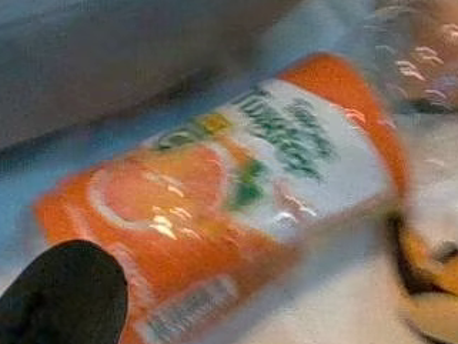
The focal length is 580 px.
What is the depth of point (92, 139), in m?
0.198
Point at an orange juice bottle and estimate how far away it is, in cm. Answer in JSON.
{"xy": [210, 207], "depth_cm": 13.7}
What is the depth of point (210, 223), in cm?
13.7
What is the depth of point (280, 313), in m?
0.169
